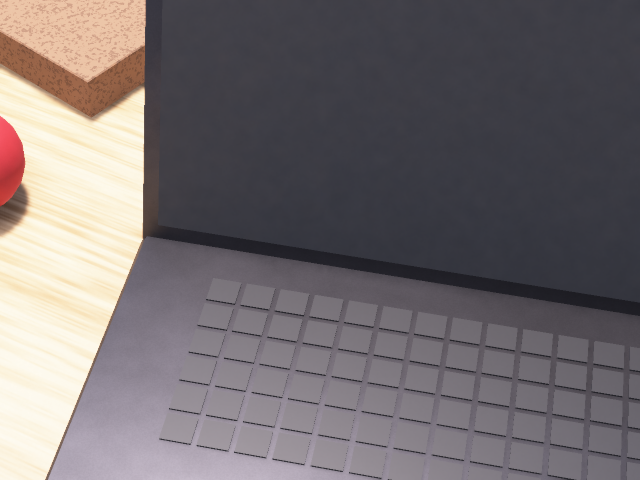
> At what distance from the camera does the laptop at 378,247 appear?
73 cm
> What's the distance from my viewpoint to the point at 595,107?
66 cm
> Looking at this photo, what's the depth of the point at 517,238?
71 cm
> Let me know the depth of the point at 130,461.
64 cm
